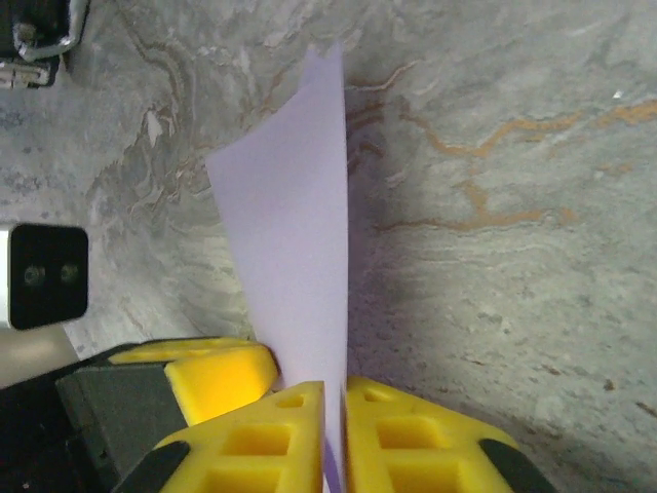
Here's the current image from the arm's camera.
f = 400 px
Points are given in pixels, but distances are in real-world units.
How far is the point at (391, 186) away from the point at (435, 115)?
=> 2.0 cm
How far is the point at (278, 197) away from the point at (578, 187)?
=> 9.0 cm
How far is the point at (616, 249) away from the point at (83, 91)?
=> 38.2 cm
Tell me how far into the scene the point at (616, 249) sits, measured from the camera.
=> 6.5 cm
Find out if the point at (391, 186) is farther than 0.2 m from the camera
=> No
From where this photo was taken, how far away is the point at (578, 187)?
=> 6.8 cm
